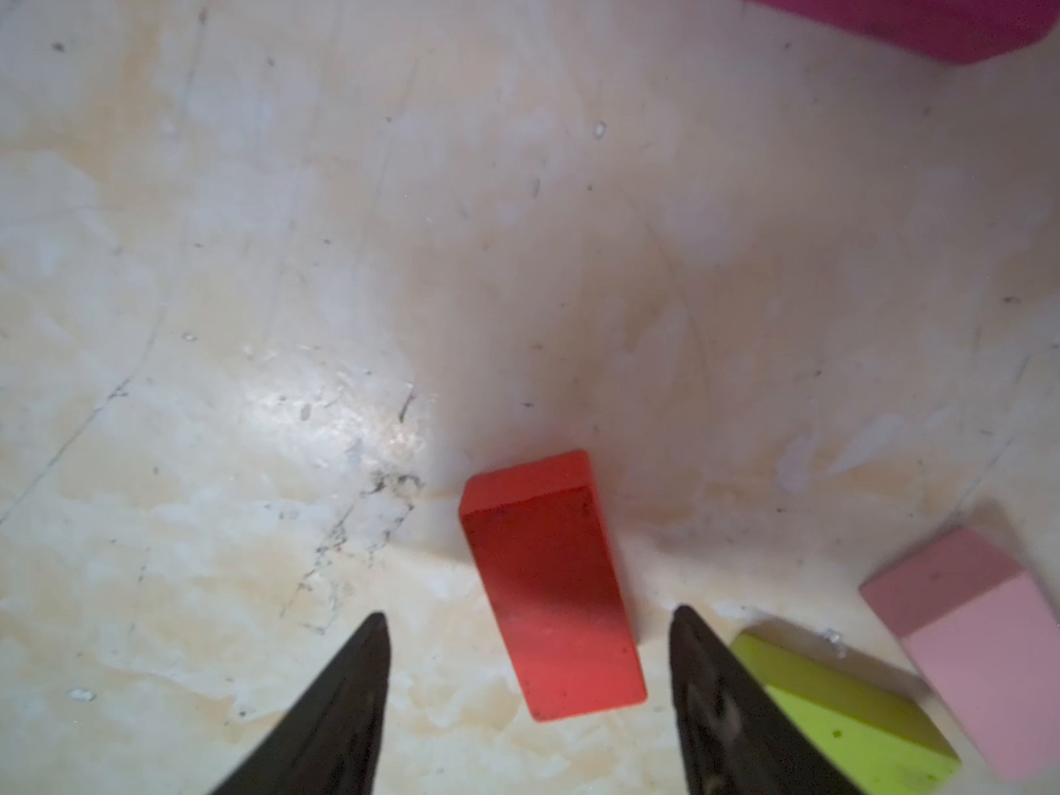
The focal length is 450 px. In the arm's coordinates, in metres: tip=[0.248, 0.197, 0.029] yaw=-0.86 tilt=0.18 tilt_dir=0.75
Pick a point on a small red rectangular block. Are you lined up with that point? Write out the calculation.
Small red rectangular block: pixel (550, 585)
Where the gripper would land: (522, 617)
Error right in the picture ≈ 0.006 m
Error up in the picture ≈ 0.008 m
Picture right, in the arm's axes = (cos(yaw), sin(yaw)) = (cos(-0.86), sin(-0.86)) = (0.652, -0.758)
Picture up, in the arm's axes = (-sin(yaw), cos(yaw)) = (0.758, 0.652)
Move = error right · picture right + error up · picture up = 0.006 · (0.652, -0.758) + 0.008 · (0.758, 0.652) = (0.010, 0.001) m
Goal = tip + move = (0.248, 0.197) + (0.010, 0.001) = (0.258, 0.198) m
Distance to move = √(0.010² + 0.001²) = 0.010 m
Lined up (within 0.02 m)? 0.010 < 0.02, so yes
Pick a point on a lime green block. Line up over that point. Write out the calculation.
Lime green block: pixel (845, 722)
Where the gripper would land: (522, 617)
Error right in the picture ≈ 0.082 m
Error up in the picture ≈ -0.031 m
Picture right, in the arm's axes = (cos(yaw), sin(yaw)) = (cos(-0.86), sin(-0.86)) = (0.652, -0.758)
Picture up, in the arm's axes = (-sin(yaw), cos(yaw)) = (0.758, 0.652)
Move = error right · picture right + error up · picture up = 0.082 · (0.652, -0.758) + (-0.031) · (0.758, 0.652) = (0.030, -0.082) m
Goal = tip + move = (0.248, 0.197) + (0.030, -0.082) = (0.278, 0.115) m
Distance to move = √(0.030² + (-0.082)²) = 0.087 m
Lined up to begin with (within 0.02 m)? 0.087 ≥ 0.02, so no
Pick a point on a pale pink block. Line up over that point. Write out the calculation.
Pale pink block: pixel (982, 654)
Where the gripper would land: (522, 617)
Error right in the picture ≈ 0.109 m
Error up in the picture ≈ -0.010 m
Picture right, in the arm's axes = (cos(yaw), sin(yaw)) = (cos(-0.86), sin(-0.86)) = (0.652, -0.758)
Picture up, in the arm's axes = (-sin(yaw), cos(yaw)) = (0.758, 0.652)
Move = error right · picture right + error up · picture up = 0.109 · (0.652, -0.758) + (-0.010) · (0.758, 0.652) = (0.063, -0.089) m
Goal = tip + move = (0.248, 0.197) + (0.063, -0.089) = (0.311, 0.108) m
Distance to move = √(0.063² + (-0.089)²) = 0.109 m
Lined up to begin with (within 0.02 m)? 0.109 ≥ 0.02, so no
